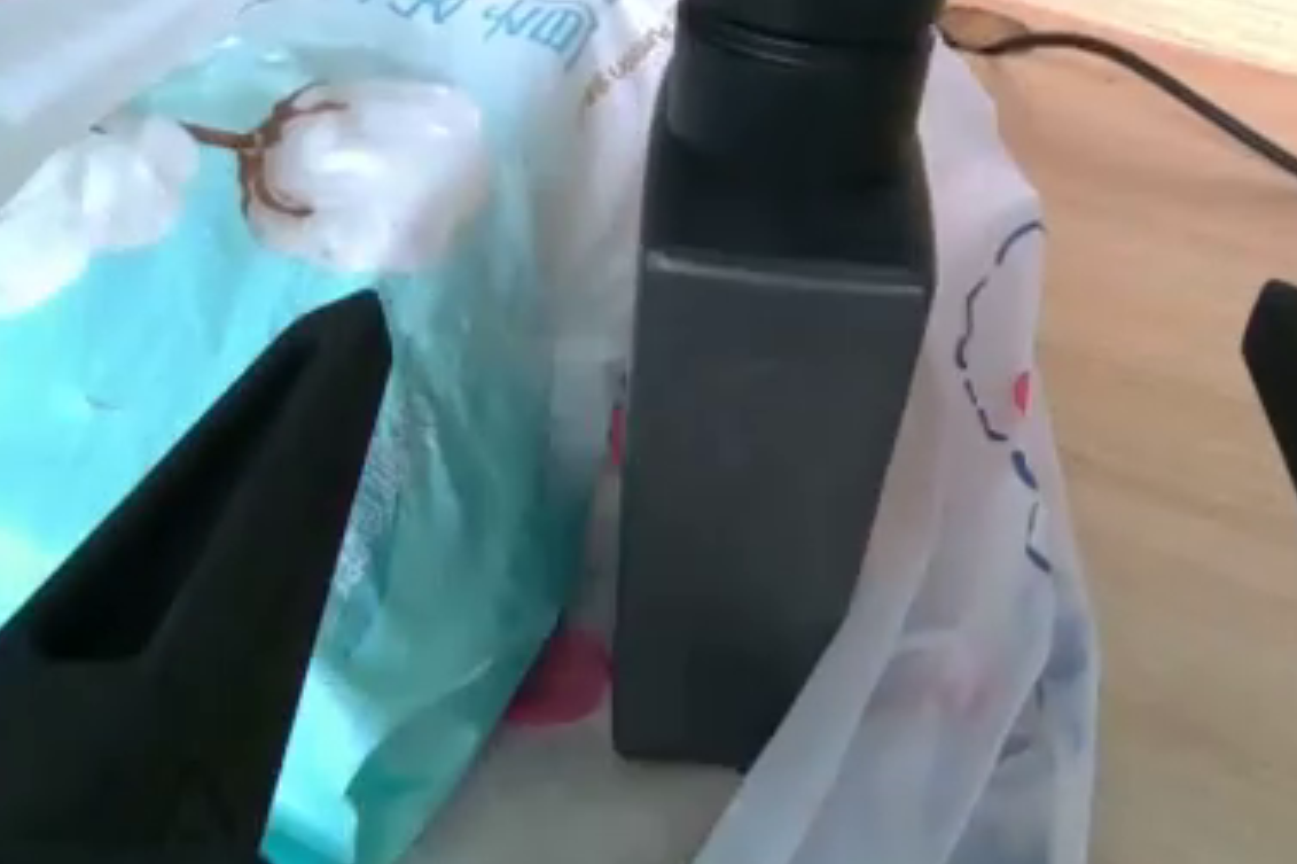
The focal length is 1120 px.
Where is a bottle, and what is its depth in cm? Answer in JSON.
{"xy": [768, 438], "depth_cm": 13.3}
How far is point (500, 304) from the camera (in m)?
0.16
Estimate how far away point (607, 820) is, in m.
0.17
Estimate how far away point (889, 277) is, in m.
0.12
